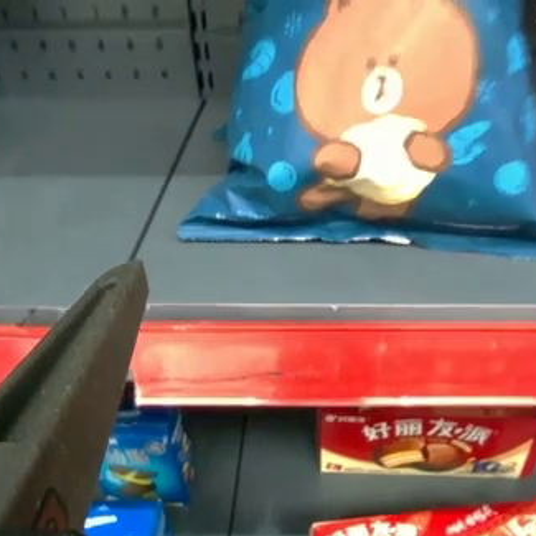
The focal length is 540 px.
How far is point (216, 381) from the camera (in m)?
0.27
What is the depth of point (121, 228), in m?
0.31
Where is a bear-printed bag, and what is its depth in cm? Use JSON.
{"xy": [381, 126], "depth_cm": 27.4}
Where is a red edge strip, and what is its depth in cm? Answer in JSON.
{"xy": [210, 363], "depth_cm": 26.4}
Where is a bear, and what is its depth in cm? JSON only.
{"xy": [390, 58], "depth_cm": 27.5}
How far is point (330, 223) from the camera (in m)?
0.30
